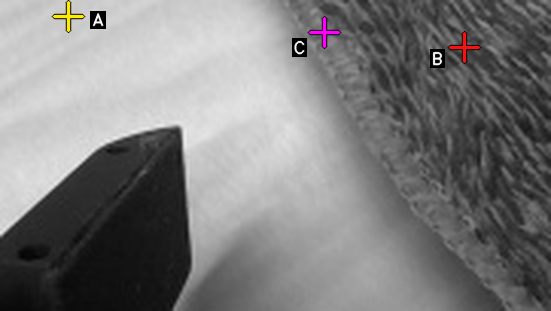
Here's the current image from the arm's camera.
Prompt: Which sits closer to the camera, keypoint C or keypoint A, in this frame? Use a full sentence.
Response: Of the two, keypoint C and keypoint A, the one nearest the camera is keypoint C.

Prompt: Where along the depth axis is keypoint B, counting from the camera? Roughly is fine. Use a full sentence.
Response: The z-distance from the camera to keypoint B is 4 in.

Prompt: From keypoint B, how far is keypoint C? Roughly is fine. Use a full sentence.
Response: The straight-line distance between keypoint B and keypoint C is 1 in.

